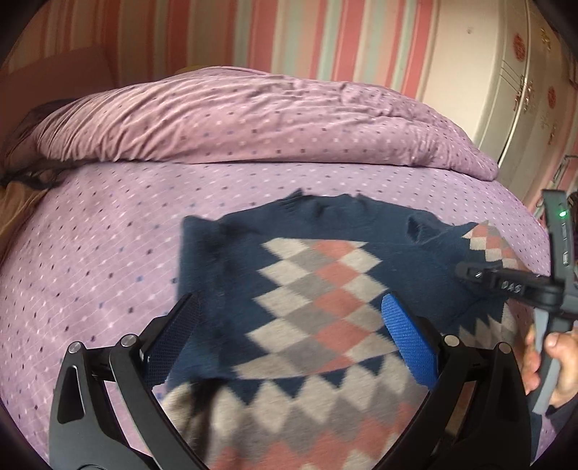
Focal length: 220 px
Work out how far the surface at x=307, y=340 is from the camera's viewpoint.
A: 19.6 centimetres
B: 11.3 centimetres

A: 19.6 centimetres

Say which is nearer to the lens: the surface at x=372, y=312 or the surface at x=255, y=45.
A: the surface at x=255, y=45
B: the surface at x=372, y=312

B: the surface at x=372, y=312

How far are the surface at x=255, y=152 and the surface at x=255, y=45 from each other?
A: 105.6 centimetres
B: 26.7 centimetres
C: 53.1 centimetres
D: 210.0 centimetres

A: 105.6 centimetres

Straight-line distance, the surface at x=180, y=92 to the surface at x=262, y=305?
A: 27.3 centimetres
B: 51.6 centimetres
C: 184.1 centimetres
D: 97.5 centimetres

B: 51.6 centimetres

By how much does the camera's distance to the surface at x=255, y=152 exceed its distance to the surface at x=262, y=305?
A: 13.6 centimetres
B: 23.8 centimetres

B: 23.8 centimetres

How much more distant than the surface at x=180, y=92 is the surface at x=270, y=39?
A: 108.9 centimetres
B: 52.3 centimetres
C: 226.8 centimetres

B: 52.3 centimetres

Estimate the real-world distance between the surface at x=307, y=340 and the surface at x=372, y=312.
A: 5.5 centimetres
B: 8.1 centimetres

B: 8.1 centimetres

